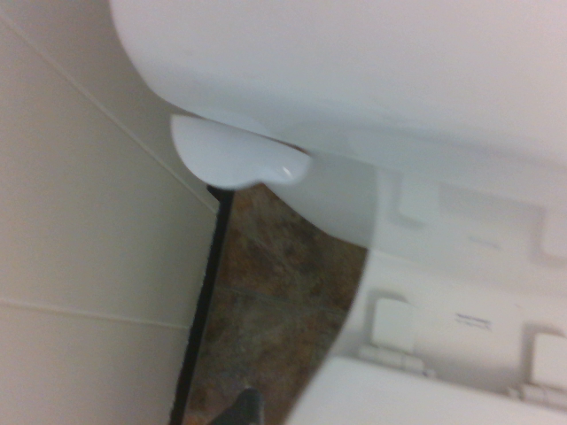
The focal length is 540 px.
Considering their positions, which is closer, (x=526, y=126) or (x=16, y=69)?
(x=526, y=126)

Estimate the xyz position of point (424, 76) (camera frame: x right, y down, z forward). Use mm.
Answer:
(52, -49, 200)

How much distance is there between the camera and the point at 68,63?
0.461 metres

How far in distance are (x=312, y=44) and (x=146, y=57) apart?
0.246 feet

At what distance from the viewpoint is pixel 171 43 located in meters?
0.227

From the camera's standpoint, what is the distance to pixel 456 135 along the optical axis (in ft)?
0.683

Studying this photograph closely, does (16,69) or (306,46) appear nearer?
(306,46)

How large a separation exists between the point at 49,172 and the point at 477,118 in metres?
0.365

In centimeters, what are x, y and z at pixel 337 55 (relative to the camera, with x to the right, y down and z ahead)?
(2.0, -5.8, 20.5)

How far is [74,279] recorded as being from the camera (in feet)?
1.654

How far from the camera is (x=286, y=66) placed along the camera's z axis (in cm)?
21.5

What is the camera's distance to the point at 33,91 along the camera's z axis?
0.423m

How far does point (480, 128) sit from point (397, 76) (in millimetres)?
37

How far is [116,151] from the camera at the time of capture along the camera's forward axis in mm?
548

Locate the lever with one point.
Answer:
(234, 150)

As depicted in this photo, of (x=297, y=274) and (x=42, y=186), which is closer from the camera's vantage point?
(x=42, y=186)

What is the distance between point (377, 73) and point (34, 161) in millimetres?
328

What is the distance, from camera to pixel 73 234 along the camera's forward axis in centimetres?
49.3
